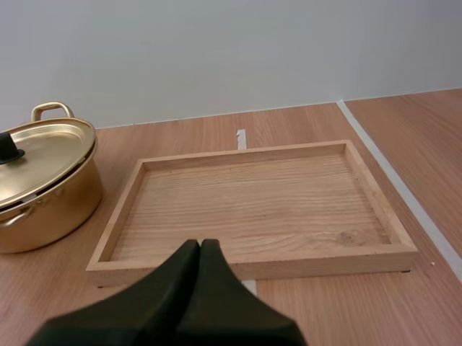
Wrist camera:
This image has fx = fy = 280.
| longest side of the wooden tray | 260 mm |
